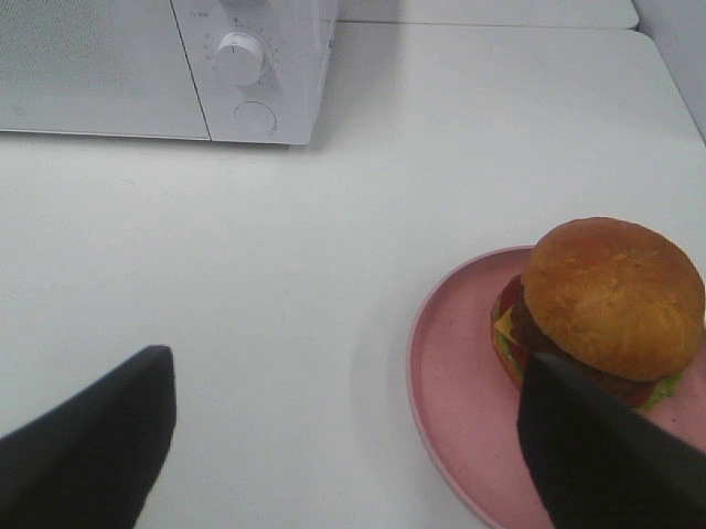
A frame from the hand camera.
Prompt: how much do we translate the arm in the plane at right angles to the fingers to target the microwave at <216, 71>
Response: 4.1 in to the left / 1.7 in up

Prompt: left/right + up/down from the tool axis to the pink plate at <464, 399>
Response: 3.0 in to the right / 6.0 in down

Prompt: How much do the fingers need to go left or right to get in line with the burger at <607, 297>?
Response: 5.6 in to the right

Prompt: Find the distance between the microwave at <216, 71> and the camera.
Response: Approx. 17.7 in

Prompt: Given the gripper's current pointing direction, how far ahead of the fingertips is the pink plate at <464, 399>?
Response: Approx. 7.8 in

